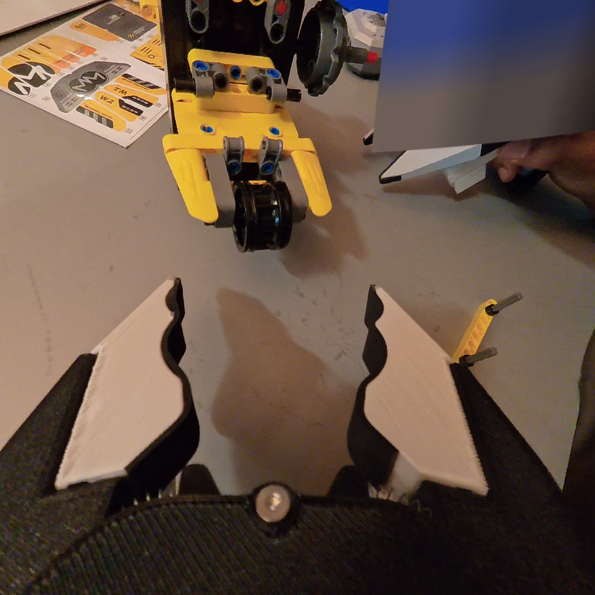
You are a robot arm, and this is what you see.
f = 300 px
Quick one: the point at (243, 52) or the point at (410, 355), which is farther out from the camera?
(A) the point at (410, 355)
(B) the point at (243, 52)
(B)
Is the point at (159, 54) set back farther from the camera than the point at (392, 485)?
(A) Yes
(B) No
(A)
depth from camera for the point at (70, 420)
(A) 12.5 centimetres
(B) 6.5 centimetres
(B)
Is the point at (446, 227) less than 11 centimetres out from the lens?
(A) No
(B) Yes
(A)
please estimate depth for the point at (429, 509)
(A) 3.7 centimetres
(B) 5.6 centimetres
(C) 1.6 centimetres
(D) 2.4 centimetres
(B)
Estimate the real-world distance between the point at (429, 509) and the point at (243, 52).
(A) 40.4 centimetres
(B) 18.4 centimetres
(B)
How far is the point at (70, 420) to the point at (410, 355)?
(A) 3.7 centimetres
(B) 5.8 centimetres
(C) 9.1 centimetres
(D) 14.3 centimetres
(C)
